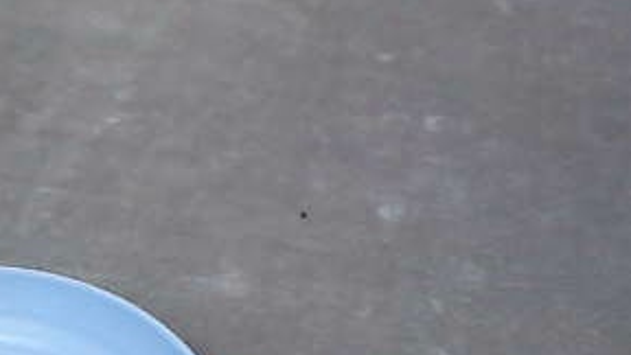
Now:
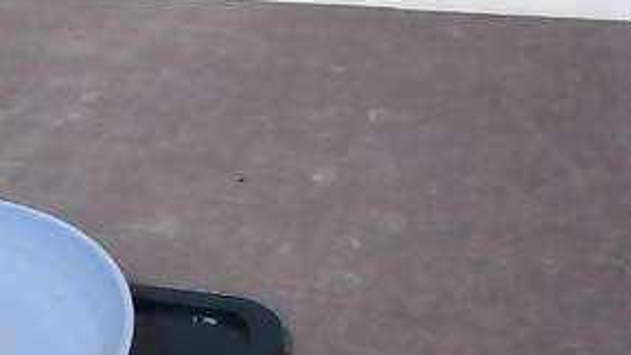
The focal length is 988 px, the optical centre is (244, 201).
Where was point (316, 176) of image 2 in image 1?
[383, 211]
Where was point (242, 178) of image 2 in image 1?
[304, 213]
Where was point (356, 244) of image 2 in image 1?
[437, 307]
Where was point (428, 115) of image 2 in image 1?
[489, 125]
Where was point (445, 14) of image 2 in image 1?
out of view
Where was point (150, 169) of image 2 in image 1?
[204, 200]
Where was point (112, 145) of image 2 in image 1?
[159, 165]
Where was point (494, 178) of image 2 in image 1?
[570, 216]
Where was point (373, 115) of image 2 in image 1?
[431, 123]
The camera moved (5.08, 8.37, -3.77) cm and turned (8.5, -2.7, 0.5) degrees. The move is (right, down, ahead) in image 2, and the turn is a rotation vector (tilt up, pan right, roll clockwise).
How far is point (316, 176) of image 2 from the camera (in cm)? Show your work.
Match in image 1: (383, 211)
Lens distortion: small
Without the rotation = (383, 211) rotated by (-8.5, 2.7, -0.5) degrees = (434, 358)
Disparity in y = 358 − 176 = 182 px
Pixels from centre = 358 − 201 = 157 px
Depth = (focal length × move down − pixels from centre × move ahead) / disparity = (988 × 8.37 − 157 × (-3.77)) / 182 = (8269.56 − (-591.89)) / 182 = 8861.45 / 182 = 48.7 cm
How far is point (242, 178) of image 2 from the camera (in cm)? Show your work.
Match in image 1: (304, 213)
Lens distortion: small
Without the rotation = (304, 213) rotated by (-8.5, 2.7, -0.5) degrees = (353, 361)
Disparity in y = 361 − 178 = 183 px
Pixels from centre = 361 − 201 = 160 px
Depth = (focal length × move down − pixels from centre × move ahead) / disparity = (988 × 8.37 − 160 × (-3.77)) / 183 = (8269.56 − (-603.2)) / 183 = 8872.76 / 183 = 48.5 cm
